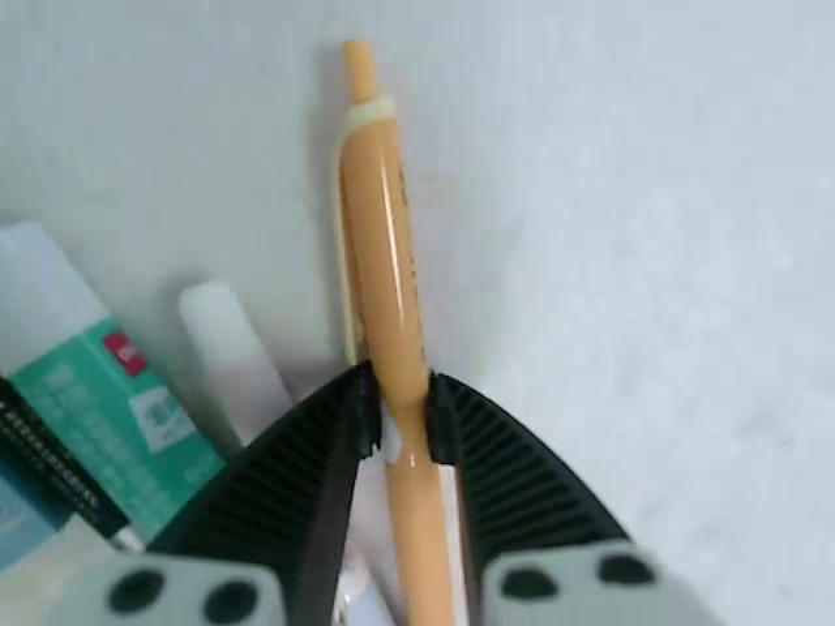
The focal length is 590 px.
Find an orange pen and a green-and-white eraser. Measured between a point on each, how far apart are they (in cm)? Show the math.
Orange pen: pixel (385, 235), depth ≈ 12.4 cm
Green-and-white eraser: pixel (119, 417), depth ≈ 12.3 cm
Gap in the image plane ≈ 6.7 cm
Depth gap = 12.4 - 12.3 = 0.1 cm
Total distance = √(gap in the image plane² + depth gap²) = √(6.7² + 0.1²) = 6.7 cm
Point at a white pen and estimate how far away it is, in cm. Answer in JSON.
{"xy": [242, 344], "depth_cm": 13.2}
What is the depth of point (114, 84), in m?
0.118
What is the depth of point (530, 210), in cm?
12.6
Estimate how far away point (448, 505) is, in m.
0.149
